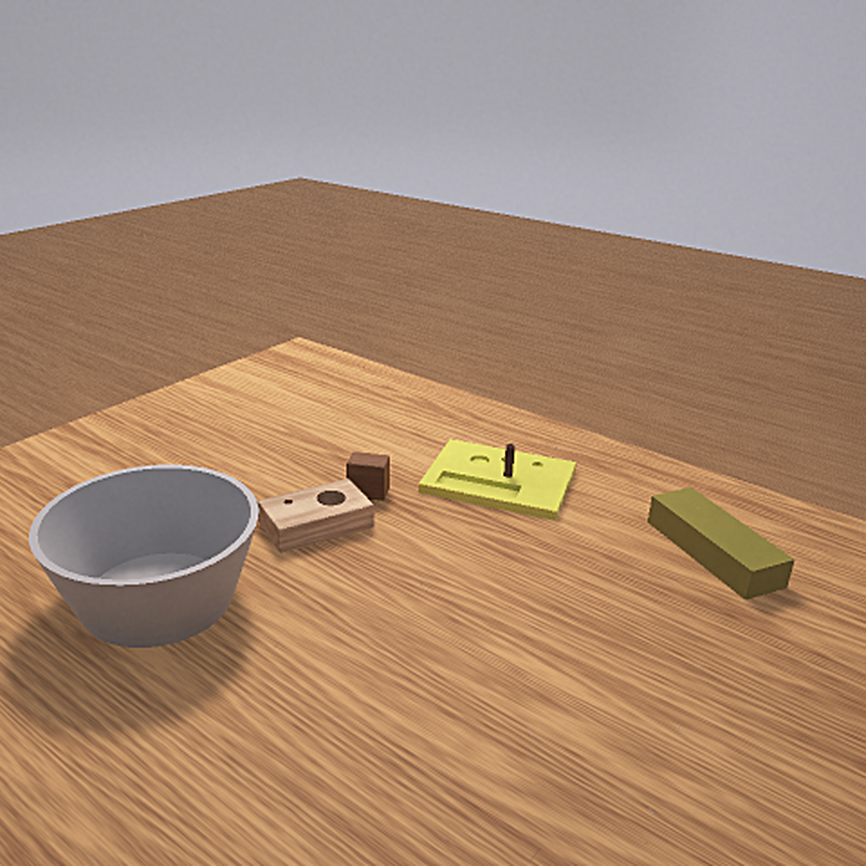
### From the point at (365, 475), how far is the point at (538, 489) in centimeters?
13.1 cm

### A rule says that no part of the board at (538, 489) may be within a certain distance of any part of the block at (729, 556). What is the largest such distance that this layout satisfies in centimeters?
6.2 cm

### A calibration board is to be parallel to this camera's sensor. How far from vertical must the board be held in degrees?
27 deg

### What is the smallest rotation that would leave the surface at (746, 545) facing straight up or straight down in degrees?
0 deg

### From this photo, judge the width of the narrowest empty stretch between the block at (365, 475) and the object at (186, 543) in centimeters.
10.7 cm

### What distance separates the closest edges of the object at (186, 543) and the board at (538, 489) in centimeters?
15.6 cm

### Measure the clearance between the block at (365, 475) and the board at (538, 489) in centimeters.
2.2 cm

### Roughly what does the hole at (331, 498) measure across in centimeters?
2.1 cm

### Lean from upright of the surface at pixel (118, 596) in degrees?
17 deg

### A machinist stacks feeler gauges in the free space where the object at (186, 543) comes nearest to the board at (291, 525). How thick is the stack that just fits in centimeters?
3.2 cm

